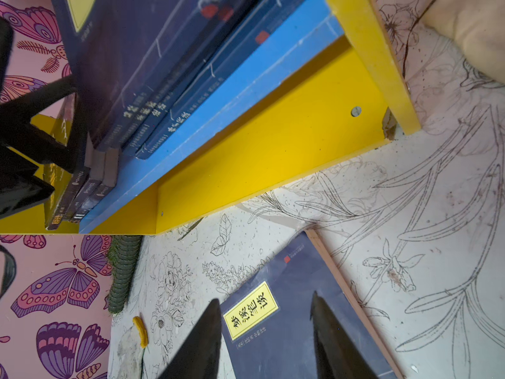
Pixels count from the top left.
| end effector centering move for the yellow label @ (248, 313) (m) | left 0.018, down 0.159 |
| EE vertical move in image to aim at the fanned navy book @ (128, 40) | up |
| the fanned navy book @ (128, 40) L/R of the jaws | left |
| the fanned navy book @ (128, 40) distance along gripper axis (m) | 0.086 |
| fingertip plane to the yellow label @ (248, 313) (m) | 0.109 |
